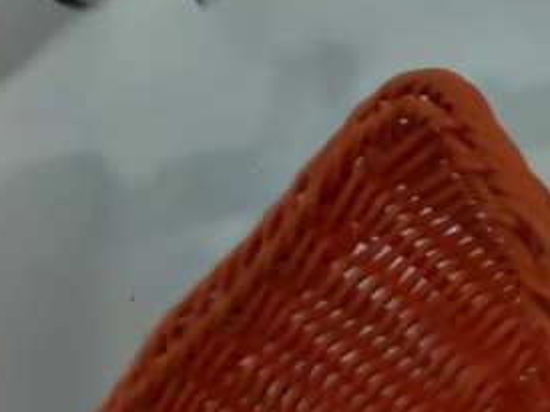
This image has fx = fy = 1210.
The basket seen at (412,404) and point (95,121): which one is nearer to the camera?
the basket seen at (412,404)

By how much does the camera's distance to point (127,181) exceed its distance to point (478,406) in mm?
223mm

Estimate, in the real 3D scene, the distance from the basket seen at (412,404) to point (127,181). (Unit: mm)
262mm

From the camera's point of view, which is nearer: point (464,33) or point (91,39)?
point (464,33)

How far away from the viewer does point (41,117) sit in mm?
697mm

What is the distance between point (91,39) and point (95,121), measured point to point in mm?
89mm

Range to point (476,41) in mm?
641mm

